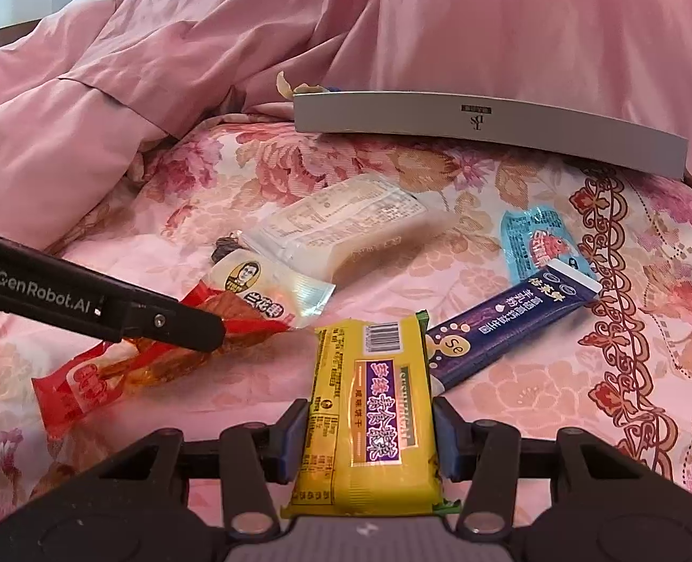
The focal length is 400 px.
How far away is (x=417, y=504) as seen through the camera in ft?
0.318

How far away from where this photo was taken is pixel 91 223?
1.241 feet

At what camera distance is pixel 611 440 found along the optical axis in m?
0.138

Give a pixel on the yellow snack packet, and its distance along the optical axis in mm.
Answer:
[368, 412], 124 mm

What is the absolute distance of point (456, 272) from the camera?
0.265 meters

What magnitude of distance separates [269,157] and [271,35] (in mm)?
247

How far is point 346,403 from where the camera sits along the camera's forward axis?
0.424 ft

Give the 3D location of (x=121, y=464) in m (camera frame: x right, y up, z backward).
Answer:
(-0.049, -0.038, -0.069)

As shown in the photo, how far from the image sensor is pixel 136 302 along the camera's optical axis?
0.123 metres

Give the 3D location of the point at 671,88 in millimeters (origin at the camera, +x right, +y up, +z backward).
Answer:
(460, 295, -373)

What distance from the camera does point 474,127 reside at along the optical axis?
0.279m

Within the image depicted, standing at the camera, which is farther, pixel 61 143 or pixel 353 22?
pixel 353 22

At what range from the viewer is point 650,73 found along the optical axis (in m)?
0.385

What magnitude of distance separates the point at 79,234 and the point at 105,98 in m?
0.157

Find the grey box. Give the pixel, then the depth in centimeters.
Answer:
(488, 127), 27.4 centimeters

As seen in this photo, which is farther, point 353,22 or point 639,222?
point 353,22

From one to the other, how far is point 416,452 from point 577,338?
15.2cm

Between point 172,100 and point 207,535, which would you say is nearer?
point 207,535

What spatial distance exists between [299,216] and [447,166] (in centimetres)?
13.0
